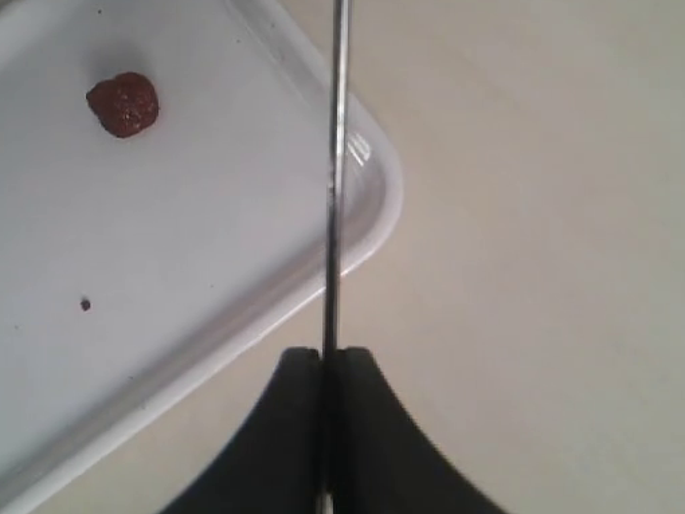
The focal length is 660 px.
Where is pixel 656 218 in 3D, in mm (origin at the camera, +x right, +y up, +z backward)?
(99, 13, -214)

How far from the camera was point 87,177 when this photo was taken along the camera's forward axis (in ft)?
0.88

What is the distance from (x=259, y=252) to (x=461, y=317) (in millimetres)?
76

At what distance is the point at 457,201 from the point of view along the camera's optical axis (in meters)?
0.23

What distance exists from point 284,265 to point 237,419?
2.20 inches

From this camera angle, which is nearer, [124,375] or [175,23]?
[124,375]

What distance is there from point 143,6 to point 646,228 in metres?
0.22

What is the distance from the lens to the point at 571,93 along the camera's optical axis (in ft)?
0.75

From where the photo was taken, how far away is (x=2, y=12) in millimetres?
288

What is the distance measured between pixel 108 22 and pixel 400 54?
132 millimetres

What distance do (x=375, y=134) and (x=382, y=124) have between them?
11 millimetres

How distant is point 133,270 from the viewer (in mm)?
254

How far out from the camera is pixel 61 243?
0.26 metres

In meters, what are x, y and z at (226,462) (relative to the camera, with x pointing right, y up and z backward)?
(-0.014, -0.024, -0.081)

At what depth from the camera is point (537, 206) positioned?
0.734 feet

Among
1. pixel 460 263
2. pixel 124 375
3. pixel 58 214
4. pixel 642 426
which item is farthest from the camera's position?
pixel 58 214

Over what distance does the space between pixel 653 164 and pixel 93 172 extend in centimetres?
20.9

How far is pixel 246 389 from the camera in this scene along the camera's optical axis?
0.24 metres

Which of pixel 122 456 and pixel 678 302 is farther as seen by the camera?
pixel 122 456

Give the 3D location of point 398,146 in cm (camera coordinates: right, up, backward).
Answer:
(2.0, 4.0, -24.0)

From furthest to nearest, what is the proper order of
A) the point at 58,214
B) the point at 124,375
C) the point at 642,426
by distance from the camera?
the point at 58,214 > the point at 124,375 > the point at 642,426

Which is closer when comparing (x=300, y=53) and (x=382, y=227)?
(x=382, y=227)

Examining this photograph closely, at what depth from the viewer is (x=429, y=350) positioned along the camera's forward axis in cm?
22.3
